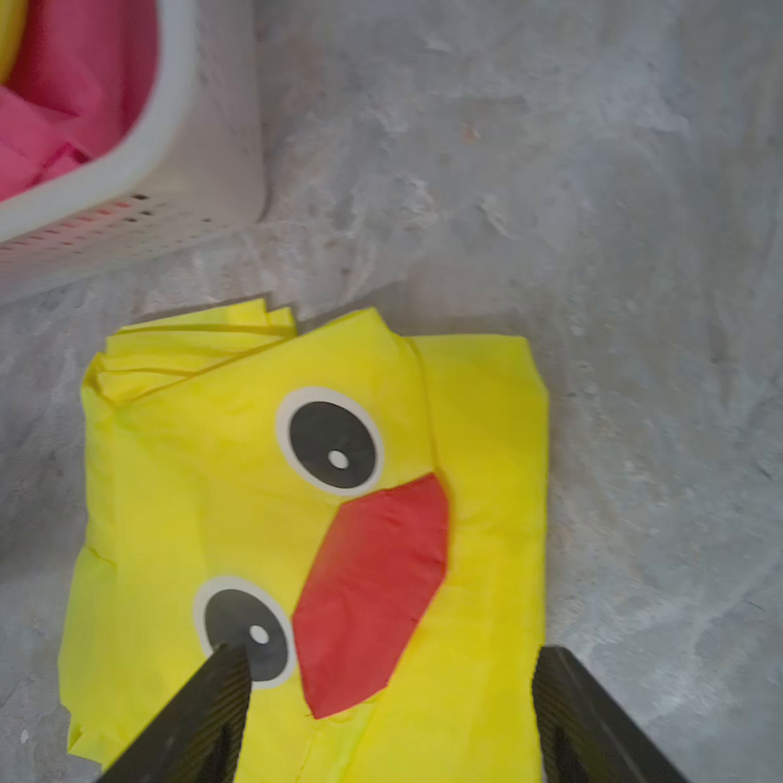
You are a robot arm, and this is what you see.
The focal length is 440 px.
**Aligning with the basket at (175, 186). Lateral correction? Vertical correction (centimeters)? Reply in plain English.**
Move 8.6 centimeters left and 8.4 centimeters up to align with the basket at (175, 186).

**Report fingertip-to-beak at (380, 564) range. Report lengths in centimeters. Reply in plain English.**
Approximately 12.0 centimeters.

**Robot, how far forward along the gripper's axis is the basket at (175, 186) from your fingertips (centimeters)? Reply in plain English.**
12.5 centimeters from the fingertips.

